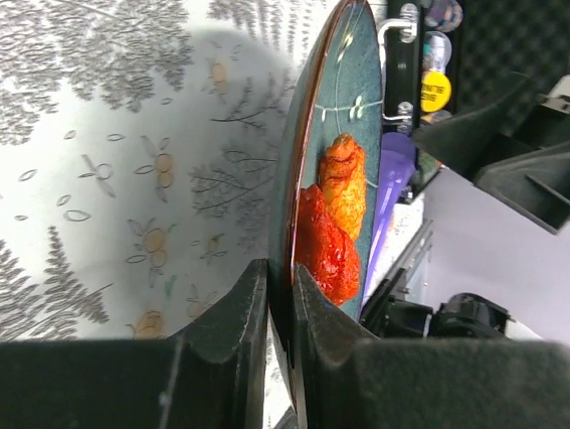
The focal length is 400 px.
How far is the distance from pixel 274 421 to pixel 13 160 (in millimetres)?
274

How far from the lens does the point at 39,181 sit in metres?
0.139

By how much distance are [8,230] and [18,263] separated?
0.48 inches

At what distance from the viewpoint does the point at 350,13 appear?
17.4cm

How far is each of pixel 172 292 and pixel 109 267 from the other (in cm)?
4.2

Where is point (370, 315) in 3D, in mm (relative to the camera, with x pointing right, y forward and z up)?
(111, 509, -131)

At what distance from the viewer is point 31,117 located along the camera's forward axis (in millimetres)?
134

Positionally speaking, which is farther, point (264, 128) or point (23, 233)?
point (264, 128)

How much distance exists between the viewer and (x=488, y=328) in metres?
0.463

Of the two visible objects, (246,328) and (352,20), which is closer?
(246,328)

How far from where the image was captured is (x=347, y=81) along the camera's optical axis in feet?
0.712

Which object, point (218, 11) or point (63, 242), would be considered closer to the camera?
point (63, 242)

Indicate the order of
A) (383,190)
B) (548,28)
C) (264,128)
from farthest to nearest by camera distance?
(548,28), (383,190), (264,128)

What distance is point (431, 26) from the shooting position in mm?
479

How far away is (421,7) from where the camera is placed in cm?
39.9

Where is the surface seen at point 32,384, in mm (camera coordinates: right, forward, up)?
(-20, 31, -14)

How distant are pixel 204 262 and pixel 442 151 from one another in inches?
9.41

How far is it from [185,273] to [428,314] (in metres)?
0.403

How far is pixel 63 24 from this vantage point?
5.49 inches

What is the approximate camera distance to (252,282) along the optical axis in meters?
0.116

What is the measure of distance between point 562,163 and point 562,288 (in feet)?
1.805

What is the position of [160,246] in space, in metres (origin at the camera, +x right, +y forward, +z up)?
(-0.060, 0.190, -0.015)

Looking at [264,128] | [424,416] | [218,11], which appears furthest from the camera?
[264,128]
